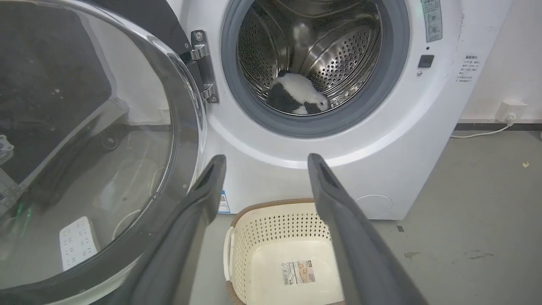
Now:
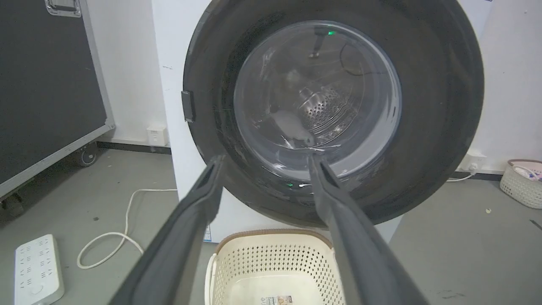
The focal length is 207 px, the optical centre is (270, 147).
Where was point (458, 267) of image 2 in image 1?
[488, 227]
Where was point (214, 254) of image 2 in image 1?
[231, 227]
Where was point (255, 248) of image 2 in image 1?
[273, 218]
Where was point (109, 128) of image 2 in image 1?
[123, 111]
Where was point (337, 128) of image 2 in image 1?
[354, 87]
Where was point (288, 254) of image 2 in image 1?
[306, 221]
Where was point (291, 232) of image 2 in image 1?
[307, 201]
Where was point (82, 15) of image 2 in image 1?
out of view
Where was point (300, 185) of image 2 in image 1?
hidden
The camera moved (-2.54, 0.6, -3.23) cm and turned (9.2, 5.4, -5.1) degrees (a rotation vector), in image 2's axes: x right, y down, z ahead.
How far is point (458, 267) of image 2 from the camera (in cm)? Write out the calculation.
In image 1: (488, 227)
Lens distortion: too large to triangulate
Depth by eye ~ 63.2 cm
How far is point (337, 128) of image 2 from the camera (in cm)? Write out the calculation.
In image 1: (354, 87)
Lens distortion: small
Corrected for the turn = (354, 87) rotated by (-9.2, -5.4, 5.1) degrees = (333, 129)
Parallax in x = 333 - 337 = -4 px, too small to triangulate
Depth by eye ~ 47.8 cm
